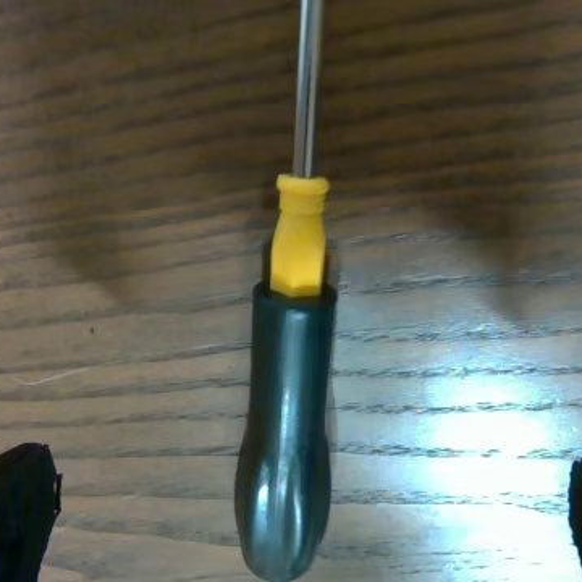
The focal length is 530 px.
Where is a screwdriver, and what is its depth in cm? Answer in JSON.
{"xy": [282, 495], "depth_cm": 12.0}
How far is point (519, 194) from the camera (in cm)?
11.1
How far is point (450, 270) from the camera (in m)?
0.12
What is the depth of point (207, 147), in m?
0.12
